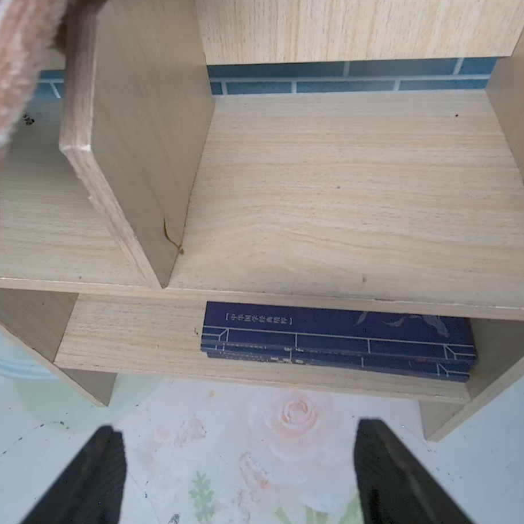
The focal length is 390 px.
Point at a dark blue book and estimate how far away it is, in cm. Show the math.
Position in the image: (299, 329)
Edge pixels: (203, 324), (473, 341)
Apparent span = √((473 - 203)² + (341 - 324)²) = 271 px
Real span ≈ 18.9 cm
Depth = focal length × real span / apparent span = 390 × 18.9 / 271 = 27.2 cm
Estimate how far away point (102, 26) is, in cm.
13.1
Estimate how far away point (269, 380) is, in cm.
29.3
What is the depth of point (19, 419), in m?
0.42
